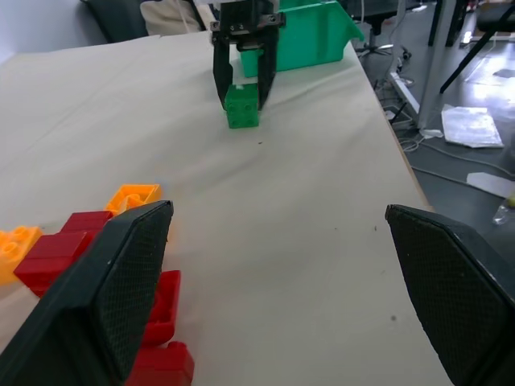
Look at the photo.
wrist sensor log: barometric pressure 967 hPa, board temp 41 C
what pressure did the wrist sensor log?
It logged a barometric pressure of 967 hPa.
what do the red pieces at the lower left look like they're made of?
Shiny plastic
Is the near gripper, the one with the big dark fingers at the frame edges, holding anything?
No, there's nothing between its two fingers.
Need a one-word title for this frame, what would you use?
Blocks
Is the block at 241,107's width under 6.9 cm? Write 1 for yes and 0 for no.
1
